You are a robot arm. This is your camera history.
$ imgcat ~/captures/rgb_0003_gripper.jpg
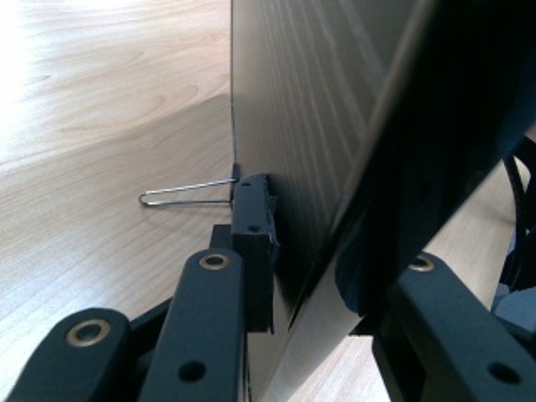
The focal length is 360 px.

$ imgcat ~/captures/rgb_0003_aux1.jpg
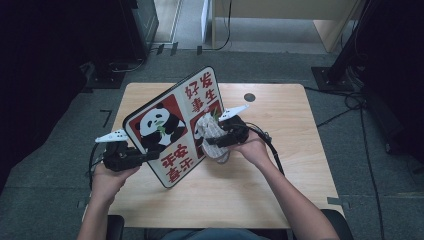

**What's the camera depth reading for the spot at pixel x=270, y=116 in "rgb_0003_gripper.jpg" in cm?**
12.7 cm

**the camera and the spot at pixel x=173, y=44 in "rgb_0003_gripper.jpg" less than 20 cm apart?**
No

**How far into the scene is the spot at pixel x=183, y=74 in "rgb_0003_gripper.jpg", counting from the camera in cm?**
36.8 cm

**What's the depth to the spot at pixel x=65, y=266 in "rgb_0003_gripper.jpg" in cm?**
21.7 cm

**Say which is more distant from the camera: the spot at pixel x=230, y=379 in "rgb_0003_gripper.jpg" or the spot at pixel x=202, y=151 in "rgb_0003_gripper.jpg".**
The spot at pixel x=202, y=151 in "rgb_0003_gripper.jpg"

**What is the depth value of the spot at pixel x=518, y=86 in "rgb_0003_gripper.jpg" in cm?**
3.9 cm

